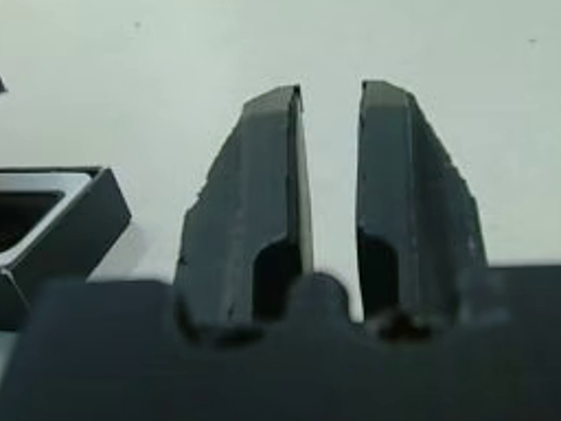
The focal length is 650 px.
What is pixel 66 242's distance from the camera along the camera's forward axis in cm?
18.8

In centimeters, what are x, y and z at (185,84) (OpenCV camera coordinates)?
(-4.4, -5.8, 29.8)

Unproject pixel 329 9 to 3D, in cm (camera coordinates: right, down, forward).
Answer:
(2.6, -10.8, 33.9)

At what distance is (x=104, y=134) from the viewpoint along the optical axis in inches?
10.74

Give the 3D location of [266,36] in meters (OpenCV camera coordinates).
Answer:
(-0.008, -0.089, 0.327)

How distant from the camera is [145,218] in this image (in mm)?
214

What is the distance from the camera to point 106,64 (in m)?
0.343

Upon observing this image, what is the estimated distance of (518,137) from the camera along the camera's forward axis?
20.1 cm

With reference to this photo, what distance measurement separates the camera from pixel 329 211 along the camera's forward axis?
7.74 inches

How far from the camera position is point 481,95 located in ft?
0.749

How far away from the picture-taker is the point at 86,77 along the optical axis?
333 mm

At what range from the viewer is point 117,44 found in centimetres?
36.9

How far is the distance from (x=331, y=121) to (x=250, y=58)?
8.7 cm
